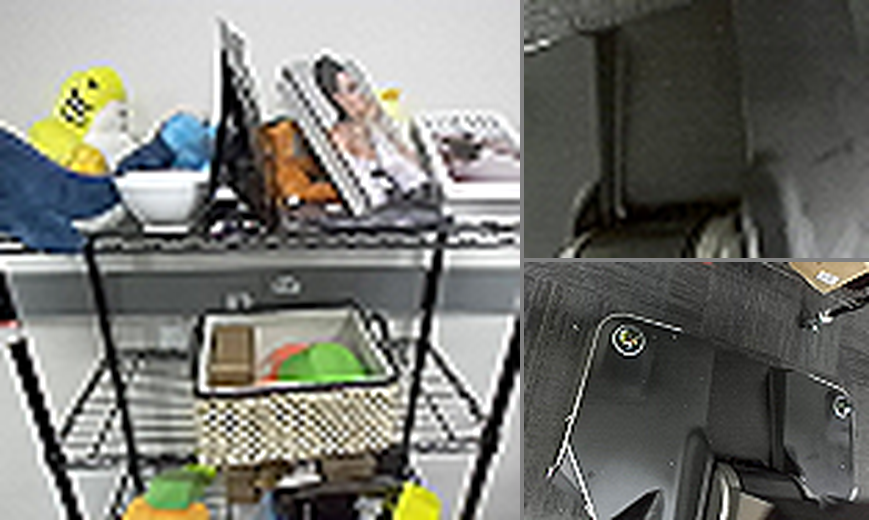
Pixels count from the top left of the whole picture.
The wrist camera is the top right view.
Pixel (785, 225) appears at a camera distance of 437 mm.
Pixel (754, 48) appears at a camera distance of 456 mm.
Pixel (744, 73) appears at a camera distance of 461 mm.
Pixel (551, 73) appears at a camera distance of 587 mm.
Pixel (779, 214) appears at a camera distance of 435 mm.
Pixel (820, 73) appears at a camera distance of 422 mm.
